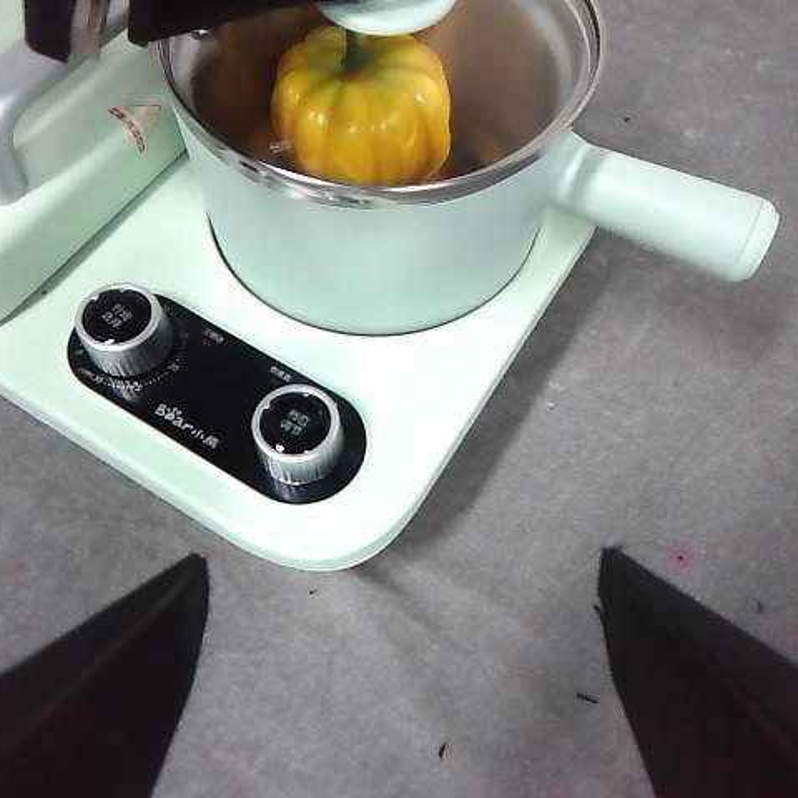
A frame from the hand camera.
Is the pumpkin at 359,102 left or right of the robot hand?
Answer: Left
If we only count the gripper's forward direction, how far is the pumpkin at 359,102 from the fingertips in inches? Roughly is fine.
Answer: Approx. 9 inches
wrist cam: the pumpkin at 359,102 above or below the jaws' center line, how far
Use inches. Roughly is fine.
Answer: 3 inches up
